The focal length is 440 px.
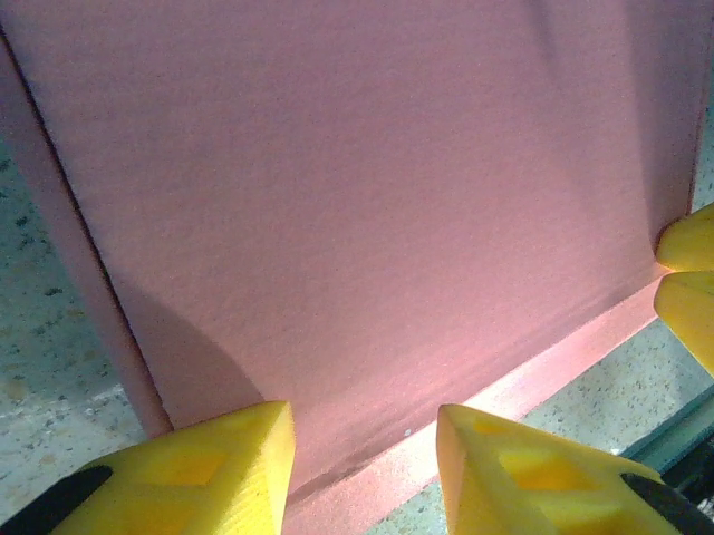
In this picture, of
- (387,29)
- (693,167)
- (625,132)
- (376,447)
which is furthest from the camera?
(693,167)

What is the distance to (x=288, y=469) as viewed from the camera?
0.293 feet

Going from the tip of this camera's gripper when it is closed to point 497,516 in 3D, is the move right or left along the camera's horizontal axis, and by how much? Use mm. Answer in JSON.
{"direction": "right", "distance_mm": 16}

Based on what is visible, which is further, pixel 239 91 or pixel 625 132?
pixel 625 132

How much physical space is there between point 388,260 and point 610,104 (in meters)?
0.087

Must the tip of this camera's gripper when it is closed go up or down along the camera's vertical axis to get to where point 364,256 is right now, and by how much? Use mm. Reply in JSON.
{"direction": "up", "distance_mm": 36}

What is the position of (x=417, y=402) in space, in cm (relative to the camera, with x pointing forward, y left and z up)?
(11.7, -1.6, -3.7)

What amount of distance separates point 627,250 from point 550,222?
0.046 meters

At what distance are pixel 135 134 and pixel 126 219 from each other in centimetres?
1.4

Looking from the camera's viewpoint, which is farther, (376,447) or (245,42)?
(376,447)

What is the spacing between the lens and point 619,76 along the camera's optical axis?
0.126 metres

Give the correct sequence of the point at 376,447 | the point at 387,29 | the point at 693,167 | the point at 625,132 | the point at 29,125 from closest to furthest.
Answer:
the point at 29,125, the point at 387,29, the point at 376,447, the point at 625,132, the point at 693,167

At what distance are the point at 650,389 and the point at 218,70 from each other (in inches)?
11.59

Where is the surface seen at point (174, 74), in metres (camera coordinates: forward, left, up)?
(0.069, 0.029, 0.031)

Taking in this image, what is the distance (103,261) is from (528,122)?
102 millimetres

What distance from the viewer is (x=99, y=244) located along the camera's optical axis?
2.72 inches

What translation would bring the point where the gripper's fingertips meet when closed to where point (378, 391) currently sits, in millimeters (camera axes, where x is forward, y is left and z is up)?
(15, -4, 3)

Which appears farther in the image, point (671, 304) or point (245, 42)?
point (671, 304)

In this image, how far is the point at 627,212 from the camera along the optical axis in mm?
145

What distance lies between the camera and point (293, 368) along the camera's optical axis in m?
0.094

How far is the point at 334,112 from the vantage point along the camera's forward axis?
3.32 inches

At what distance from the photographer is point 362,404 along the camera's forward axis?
0.106 m

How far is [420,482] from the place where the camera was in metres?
0.128

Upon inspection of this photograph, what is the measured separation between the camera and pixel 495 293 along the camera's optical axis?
0.400ft

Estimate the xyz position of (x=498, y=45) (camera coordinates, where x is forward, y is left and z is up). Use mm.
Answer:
(101, -33, 52)

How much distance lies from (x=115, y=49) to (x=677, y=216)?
186 millimetres

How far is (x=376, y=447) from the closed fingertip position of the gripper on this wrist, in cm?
2.4
